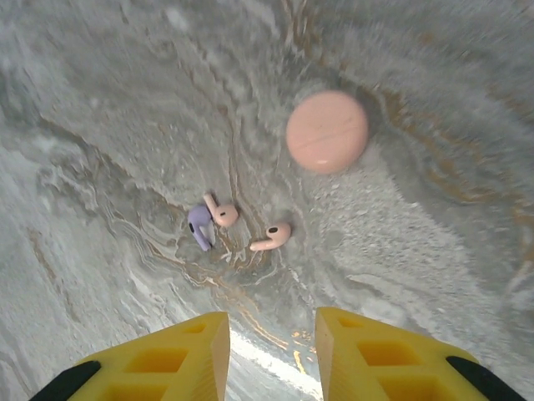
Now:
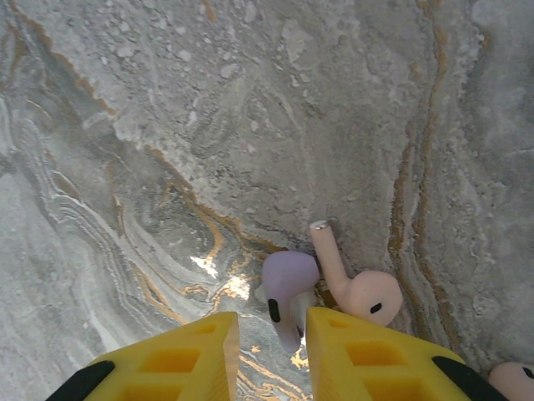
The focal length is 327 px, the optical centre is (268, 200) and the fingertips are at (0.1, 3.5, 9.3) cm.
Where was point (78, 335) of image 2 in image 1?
[125, 288]
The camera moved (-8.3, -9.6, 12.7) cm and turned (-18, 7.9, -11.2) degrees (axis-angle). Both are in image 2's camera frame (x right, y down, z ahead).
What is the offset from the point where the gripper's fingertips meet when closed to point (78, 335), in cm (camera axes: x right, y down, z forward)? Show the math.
Match in image 1: (125, 288)
Lens distortion: small
Without the rotation = (125, 288) rotated by (18, -7.9, 11.2) degrees = (66, 151)
Shift in y = 151 - 335 = -184 px
Pixels from centre = 151 - 200 = -49 px
Depth = (focal length * move down - pixels from centre * move ahead) / shift = (327 * (-9.6) - (-49) * 12.7) / (-184) = (-3139.2 - (-622.3)) / (-184) = -2516.9 / (-184) = 13.7 cm
Right of the camera = (x - centre x) * depth / focal length = (78 - 268) * 13.7 / 327 = -8.0 cm
Down from the camera = (y - centre y) * depth / focal length = (335 - 200) * 13.7 / 327 = 5.7 cm
Offset = (right, down, depth) - fingertips = (-8.0, 5.7, 13.7) - (0.1, 3.5, 9.3) = (-8.1, 2.2, 4.4) cm
Between the fingers? no
